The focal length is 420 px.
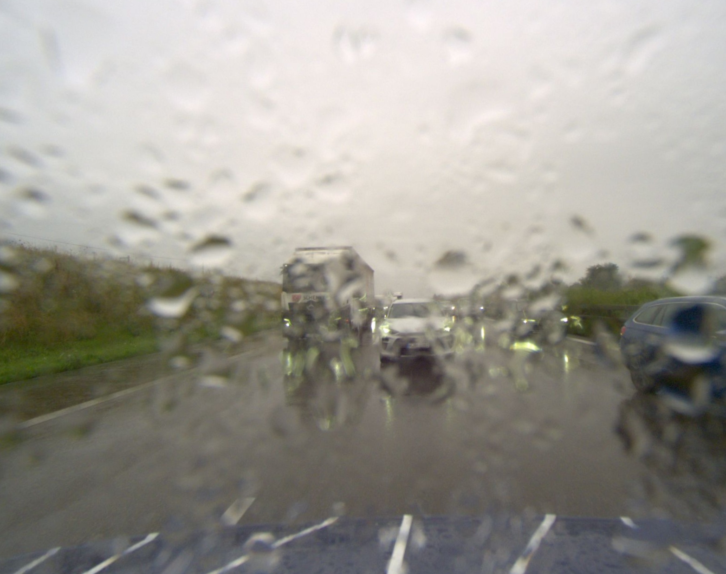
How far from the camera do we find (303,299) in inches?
650

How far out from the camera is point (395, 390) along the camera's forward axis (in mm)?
7784

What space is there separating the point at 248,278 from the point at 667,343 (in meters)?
45.0

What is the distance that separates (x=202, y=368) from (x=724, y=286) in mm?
49260

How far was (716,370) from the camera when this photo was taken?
4.33 meters

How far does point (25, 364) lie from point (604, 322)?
61.3 ft

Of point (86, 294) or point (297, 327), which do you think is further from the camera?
point (86, 294)

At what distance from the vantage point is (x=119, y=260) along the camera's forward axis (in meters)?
27.8

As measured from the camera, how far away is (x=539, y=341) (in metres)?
14.4

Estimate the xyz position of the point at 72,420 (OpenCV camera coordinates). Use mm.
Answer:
(-4343, 2035, 6874)

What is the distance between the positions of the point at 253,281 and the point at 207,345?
28641mm

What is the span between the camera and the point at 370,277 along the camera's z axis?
27816 mm

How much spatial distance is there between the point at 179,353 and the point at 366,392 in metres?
11.9

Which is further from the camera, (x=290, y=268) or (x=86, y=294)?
(x=86, y=294)

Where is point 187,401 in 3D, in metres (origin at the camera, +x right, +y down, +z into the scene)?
(-3.02, 2.02, 7.74)

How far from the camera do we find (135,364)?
1461cm

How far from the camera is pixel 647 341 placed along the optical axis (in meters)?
5.86

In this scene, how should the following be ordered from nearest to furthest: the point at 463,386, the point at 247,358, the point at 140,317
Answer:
the point at 463,386 < the point at 247,358 < the point at 140,317

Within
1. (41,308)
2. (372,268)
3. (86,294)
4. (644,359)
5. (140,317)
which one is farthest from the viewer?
(372,268)

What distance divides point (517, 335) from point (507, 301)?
1866cm

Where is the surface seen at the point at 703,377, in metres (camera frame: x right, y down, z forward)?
(4.01, 1.06, 4.50)

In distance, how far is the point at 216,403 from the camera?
7.42m

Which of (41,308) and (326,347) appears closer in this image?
(326,347)
